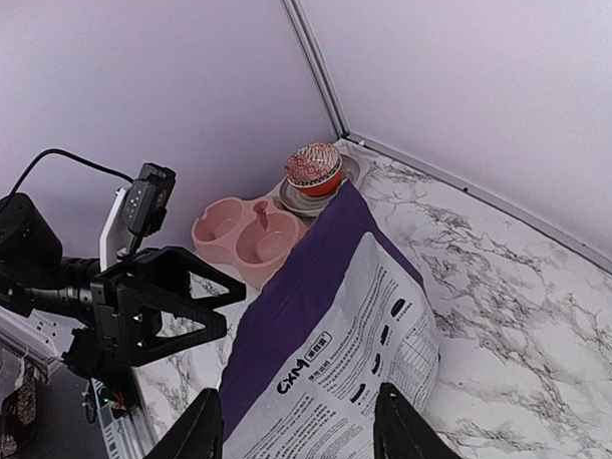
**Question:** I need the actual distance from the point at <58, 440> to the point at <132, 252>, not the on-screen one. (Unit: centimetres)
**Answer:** Roughly 64.2 cm

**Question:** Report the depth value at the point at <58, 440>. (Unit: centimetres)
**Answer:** Roughly 51.3 cm

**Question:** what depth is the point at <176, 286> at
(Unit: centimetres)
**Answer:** Roughly 30.0 cm

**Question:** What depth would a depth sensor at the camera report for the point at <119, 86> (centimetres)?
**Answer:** Roughly 56.6 cm

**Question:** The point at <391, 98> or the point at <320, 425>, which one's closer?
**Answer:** The point at <320, 425>

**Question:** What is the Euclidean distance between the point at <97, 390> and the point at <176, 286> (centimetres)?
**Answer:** Roughly 51.3 cm

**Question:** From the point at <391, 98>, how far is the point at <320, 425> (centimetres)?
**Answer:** Roughly 62.1 cm

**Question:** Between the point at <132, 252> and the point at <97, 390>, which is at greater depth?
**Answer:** The point at <97, 390>

